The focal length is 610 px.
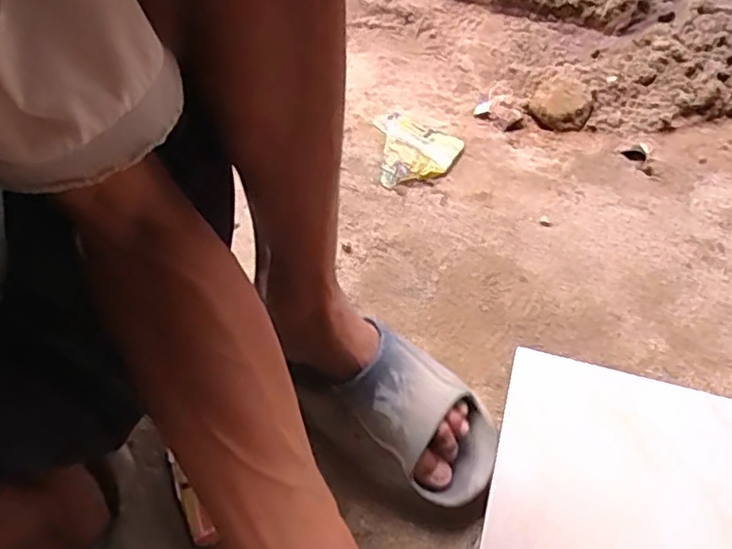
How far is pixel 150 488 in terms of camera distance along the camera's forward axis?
1.895 feet

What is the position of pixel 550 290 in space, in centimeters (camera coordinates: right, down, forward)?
(20.9, 1.8, 67.6)

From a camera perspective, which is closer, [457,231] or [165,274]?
[165,274]

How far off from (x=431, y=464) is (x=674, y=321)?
33.2cm

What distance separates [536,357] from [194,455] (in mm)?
336

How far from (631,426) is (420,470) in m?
0.187

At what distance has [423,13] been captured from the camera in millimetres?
1029

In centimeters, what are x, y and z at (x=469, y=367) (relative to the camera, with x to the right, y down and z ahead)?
(10.9, 9.9, 63.6)

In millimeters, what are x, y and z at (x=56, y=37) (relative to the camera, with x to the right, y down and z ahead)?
(-121, -93, 247)

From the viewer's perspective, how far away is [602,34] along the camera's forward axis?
0.934m

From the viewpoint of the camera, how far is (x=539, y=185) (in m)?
0.778

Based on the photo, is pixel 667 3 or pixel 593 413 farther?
pixel 667 3

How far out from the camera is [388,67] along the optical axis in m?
0.966

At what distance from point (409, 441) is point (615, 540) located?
18.2 cm

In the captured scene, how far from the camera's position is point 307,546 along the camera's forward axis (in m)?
0.281

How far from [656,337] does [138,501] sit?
54.5 cm

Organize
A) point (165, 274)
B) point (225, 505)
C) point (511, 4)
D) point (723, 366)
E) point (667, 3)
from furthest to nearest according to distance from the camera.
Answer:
point (511, 4) > point (667, 3) > point (723, 366) > point (165, 274) > point (225, 505)

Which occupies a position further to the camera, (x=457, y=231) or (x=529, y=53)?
(x=529, y=53)

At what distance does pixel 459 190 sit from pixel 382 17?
43.5 cm

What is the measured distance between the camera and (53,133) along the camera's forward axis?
0.256 meters

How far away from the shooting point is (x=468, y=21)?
100.5 cm

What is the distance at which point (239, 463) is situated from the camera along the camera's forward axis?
301mm

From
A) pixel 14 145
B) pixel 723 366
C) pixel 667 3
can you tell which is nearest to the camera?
pixel 14 145
